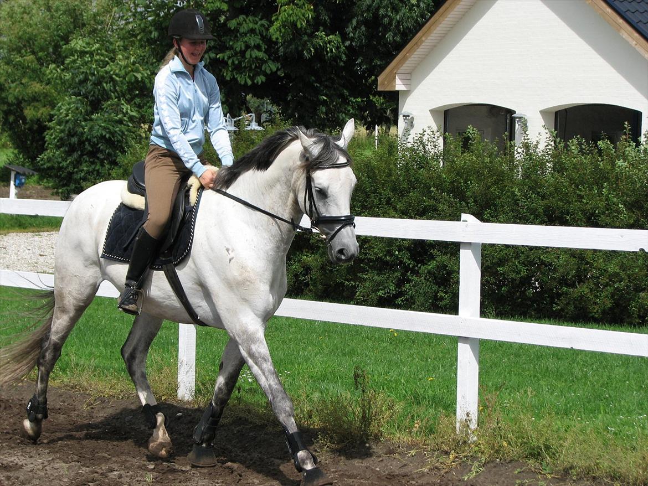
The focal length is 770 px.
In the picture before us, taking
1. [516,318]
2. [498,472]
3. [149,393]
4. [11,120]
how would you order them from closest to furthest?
[498,472]
[149,393]
[516,318]
[11,120]

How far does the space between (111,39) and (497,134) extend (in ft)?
61.8

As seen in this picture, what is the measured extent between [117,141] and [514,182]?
12.2 m

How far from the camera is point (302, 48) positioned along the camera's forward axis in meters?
22.2

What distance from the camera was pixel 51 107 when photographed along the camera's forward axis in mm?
33562

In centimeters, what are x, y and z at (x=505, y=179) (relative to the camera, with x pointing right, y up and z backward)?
(235, 82, -991)

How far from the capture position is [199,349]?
8.27 metres

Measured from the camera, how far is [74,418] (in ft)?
21.3

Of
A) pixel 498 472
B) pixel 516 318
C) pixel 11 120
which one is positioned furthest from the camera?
pixel 11 120

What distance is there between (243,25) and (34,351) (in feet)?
57.2

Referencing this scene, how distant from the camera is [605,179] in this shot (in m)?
9.49

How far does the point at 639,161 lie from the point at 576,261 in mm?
1435

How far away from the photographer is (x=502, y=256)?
9.54 meters

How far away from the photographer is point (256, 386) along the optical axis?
23.2 feet

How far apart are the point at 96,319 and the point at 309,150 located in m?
6.32

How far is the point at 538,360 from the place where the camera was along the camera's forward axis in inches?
311

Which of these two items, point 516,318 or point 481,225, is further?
point 516,318

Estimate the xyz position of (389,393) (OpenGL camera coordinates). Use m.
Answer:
(0.55, -1.27, -6.48)

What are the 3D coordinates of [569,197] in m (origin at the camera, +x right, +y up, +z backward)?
(3.01, 0.56, -9.44)

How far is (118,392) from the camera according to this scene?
6.98 m

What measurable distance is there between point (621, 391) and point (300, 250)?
562cm

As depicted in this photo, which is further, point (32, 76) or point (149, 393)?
point (32, 76)
